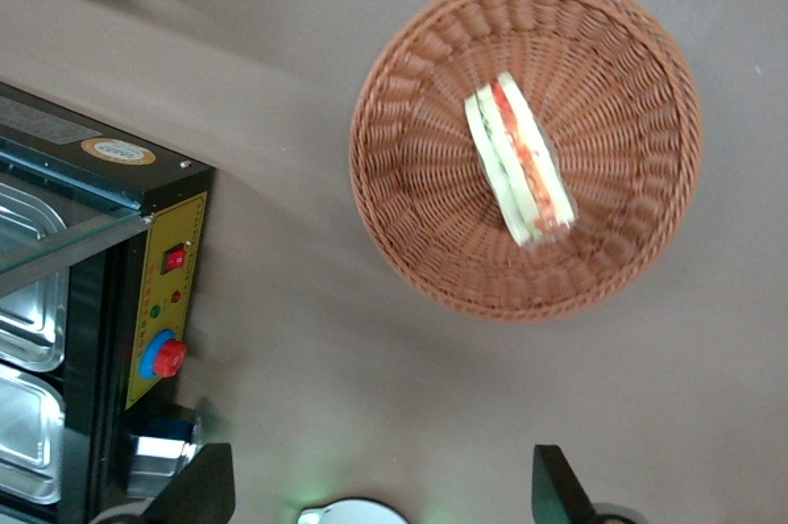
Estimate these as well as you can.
In image terms, the vertical direction the sandwich must move to reach the basket at x=619, y=86 is up.
To be horizontally centred in the photo, the basket at x=619, y=86 would need to move left.
Keeping the gripper fixed, to line up with it the sandwich would have to be pushed in this view to the left.
